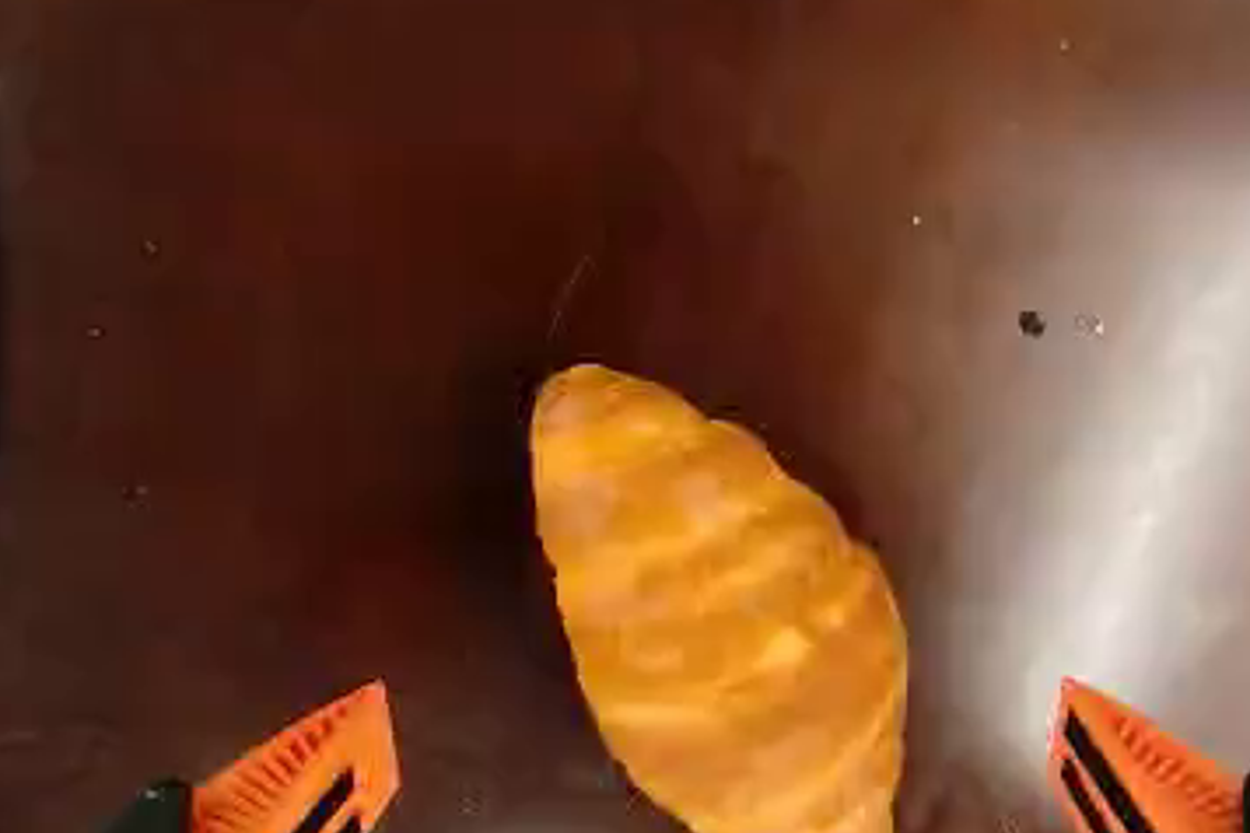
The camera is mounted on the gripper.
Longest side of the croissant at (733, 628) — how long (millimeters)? roughly 110 mm
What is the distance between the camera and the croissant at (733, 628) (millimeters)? roughly 155 mm
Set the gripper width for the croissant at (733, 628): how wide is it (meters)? roughly 0.065 m
